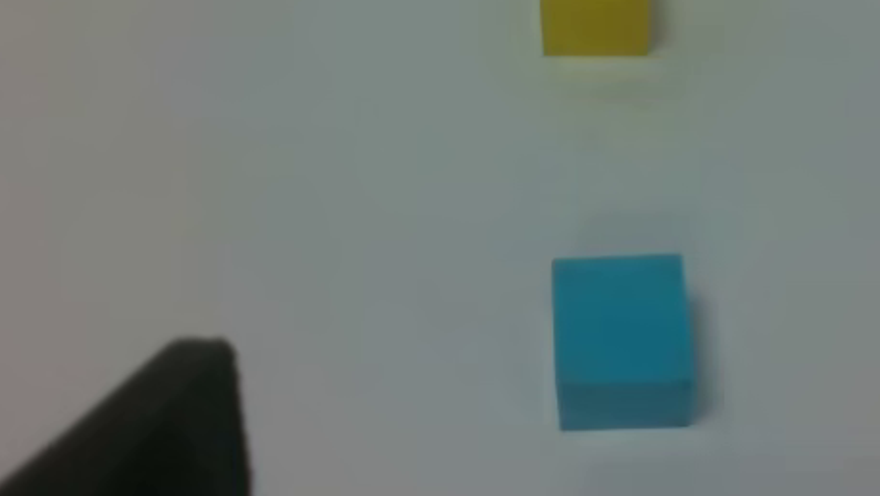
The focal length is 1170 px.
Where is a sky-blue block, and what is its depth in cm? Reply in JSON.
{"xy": [623, 335], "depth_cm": 34.2}
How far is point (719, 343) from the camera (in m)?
0.379
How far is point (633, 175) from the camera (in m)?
0.420
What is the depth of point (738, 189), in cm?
41.5
